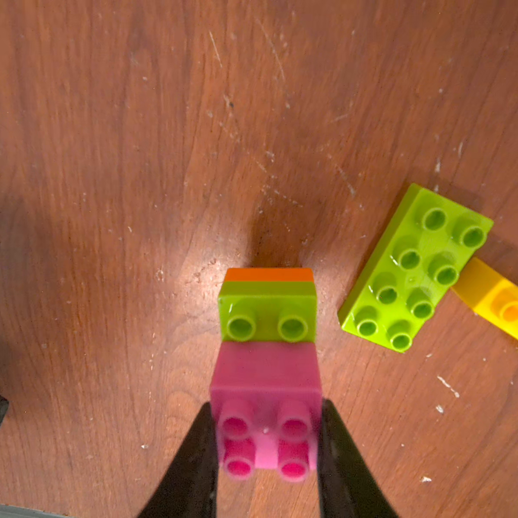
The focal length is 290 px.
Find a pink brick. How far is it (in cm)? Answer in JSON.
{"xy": [266, 389], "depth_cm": 7.8}
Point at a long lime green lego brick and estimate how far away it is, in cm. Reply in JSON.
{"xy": [436, 232], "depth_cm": 11.0}
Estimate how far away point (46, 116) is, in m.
0.109
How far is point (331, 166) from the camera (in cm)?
11.2
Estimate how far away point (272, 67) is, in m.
0.101
